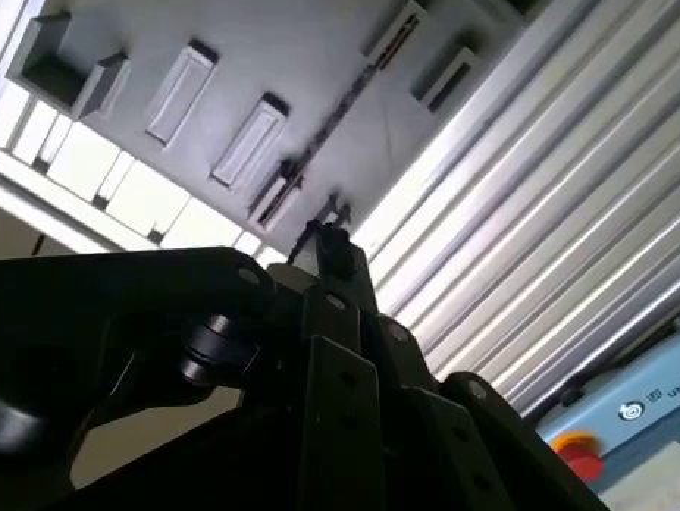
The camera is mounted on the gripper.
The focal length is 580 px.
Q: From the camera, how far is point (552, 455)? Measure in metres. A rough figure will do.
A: 0.10 metres
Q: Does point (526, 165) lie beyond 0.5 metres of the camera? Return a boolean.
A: false
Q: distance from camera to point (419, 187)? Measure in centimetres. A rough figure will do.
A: 36 centimetres
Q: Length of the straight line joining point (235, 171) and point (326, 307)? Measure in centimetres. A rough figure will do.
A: 23 centimetres
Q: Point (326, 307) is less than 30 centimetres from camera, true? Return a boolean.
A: true
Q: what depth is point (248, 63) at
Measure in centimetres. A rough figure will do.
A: 32 centimetres
